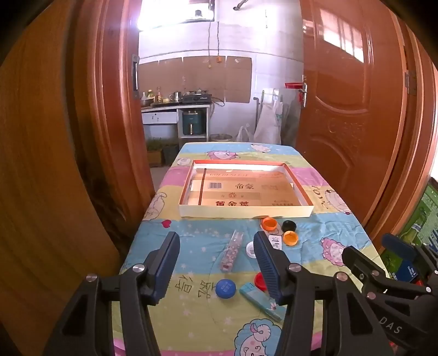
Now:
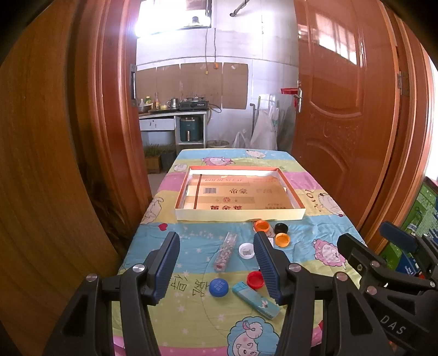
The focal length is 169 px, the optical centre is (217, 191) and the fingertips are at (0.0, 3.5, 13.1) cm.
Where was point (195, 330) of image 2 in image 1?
[201, 334]
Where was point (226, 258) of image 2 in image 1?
[233, 258]
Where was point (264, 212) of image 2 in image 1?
[271, 209]
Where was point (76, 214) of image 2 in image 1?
[74, 213]
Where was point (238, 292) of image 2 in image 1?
[245, 294]
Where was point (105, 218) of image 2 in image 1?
[106, 216]
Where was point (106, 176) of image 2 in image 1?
[106, 172]
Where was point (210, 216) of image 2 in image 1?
[216, 213]
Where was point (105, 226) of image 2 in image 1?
[106, 224]
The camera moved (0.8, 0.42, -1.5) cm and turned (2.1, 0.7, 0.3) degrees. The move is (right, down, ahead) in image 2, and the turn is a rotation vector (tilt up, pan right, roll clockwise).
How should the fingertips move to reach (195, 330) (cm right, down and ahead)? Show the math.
Match in image 1: (201, 334)
Lens distortion: too large to triangulate
Estimated depth ≈ 17.1 cm
Right of the camera ≈ -3.1 cm
Down from the camera ≈ 19.0 cm
Offset = (right, down, depth) − fingertips = (-3.1, 19.0, 17.1) − (0.0, 3.5, 13.1) = (-3.1, 15.5, 4.0) cm
Between the fingers? no
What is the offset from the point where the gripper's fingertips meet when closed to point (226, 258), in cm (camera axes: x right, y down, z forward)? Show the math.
Match in image 1: (233, 258)
Lens distortion: small
With the camera's turn undone = (233, 258) rotated by (-2.1, -0.7, -0.3) degrees = (232, 265)
Shift in y = 265 − 258 = 7 px, too small to triangulate
Estimated depth ≈ 26.7 cm
Right of the camera ≈ 1.5 cm
Down from the camera ≈ 11.2 cm
Offset = (right, down, depth) − fingertips = (1.5, 11.2, 26.7) − (0.0, 3.5, 13.1) = (1.5, 7.7, 13.6) cm
Between the fingers? no
